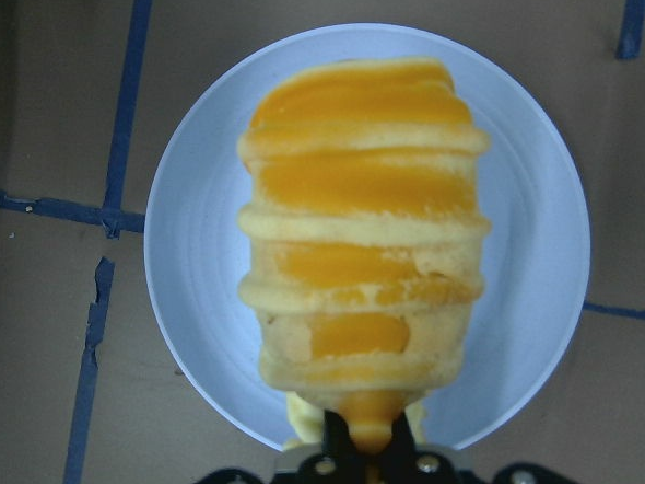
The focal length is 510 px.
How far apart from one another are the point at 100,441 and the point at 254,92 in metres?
0.200

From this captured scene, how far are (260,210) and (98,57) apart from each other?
0.189 metres

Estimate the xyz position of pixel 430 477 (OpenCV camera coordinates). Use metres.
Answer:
(0.023, 0.051, 0.109)

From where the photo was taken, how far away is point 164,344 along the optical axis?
10.49 inches

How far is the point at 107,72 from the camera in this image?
268 millimetres

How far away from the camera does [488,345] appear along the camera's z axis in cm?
23.7

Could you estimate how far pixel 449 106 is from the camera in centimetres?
13.5

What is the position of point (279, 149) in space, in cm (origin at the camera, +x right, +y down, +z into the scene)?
(-1.2, -2.5, 13.5)

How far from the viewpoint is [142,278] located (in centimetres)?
26.8

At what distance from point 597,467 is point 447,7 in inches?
9.21

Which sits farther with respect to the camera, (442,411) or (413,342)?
(442,411)

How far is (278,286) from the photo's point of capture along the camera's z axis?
13.5cm

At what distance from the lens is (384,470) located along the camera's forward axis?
119 millimetres

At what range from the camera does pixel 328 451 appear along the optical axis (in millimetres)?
121

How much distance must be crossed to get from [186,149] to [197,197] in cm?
2.4

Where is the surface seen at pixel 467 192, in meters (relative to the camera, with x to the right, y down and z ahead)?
(0.039, -0.014, 0.137)

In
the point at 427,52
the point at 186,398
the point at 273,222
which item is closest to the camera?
the point at 273,222

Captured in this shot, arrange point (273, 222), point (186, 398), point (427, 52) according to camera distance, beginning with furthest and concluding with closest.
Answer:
point (186, 398) > point (427, 52) > point (273, 222)

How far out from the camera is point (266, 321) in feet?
0.458

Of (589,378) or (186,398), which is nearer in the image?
(589,378)

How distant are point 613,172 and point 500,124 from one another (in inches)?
2.43

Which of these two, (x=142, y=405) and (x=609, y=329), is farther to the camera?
(x=142, y=405)

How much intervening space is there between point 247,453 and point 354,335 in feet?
0.532
